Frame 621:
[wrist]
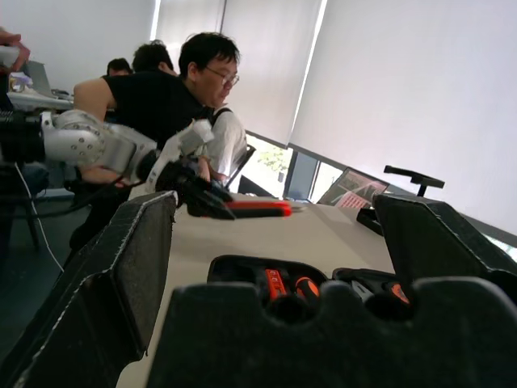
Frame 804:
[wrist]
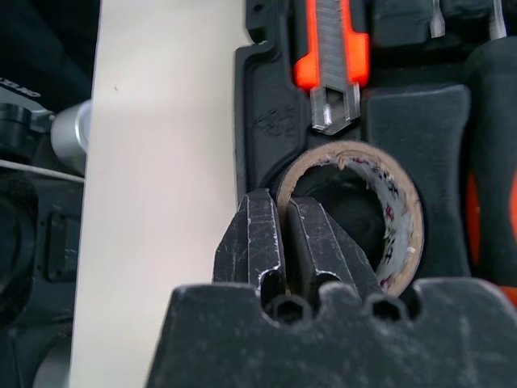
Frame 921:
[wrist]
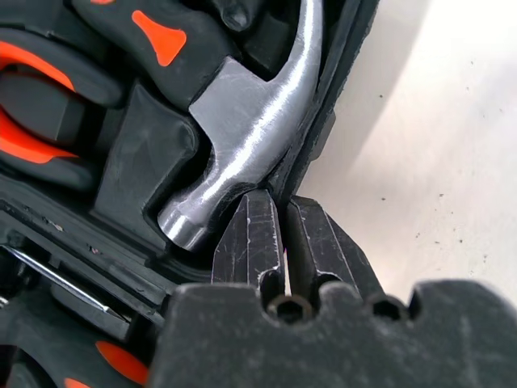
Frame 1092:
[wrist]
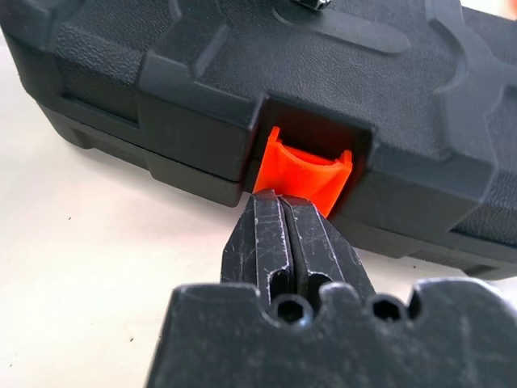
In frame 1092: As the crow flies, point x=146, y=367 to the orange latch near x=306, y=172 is 4 inches.
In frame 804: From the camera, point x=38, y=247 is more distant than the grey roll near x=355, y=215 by 6 inches.
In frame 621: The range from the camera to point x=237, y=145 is 58 inches.
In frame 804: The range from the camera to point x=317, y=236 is 3 inches.
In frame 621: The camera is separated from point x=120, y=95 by 36 inches.
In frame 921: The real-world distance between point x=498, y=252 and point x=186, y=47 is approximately 5 inches.
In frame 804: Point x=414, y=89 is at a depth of 5 inches.
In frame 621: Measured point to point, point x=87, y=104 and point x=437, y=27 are 43 inches apart.
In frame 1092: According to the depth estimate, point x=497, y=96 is 5 inches from the camera.
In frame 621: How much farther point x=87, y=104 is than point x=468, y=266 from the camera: 31 inches.
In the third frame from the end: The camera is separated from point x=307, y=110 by 5 inches.
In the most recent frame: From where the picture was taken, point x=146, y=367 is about 4 inches away.
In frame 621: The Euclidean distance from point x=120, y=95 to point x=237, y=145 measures 25 inches.
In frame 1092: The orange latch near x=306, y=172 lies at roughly 4 inches from the camera.
